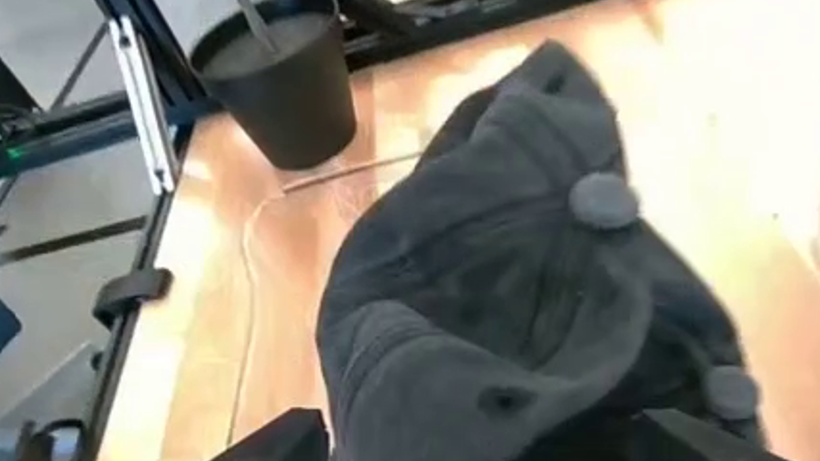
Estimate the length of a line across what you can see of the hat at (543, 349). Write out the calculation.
Actual size ≈ 12.8 cm
Edge pixels: (319, 349), (738, 349)
Size in the image = 738 - 319 = 419 px
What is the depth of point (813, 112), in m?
0.405
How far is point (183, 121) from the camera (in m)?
0.616
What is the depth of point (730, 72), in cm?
45.3
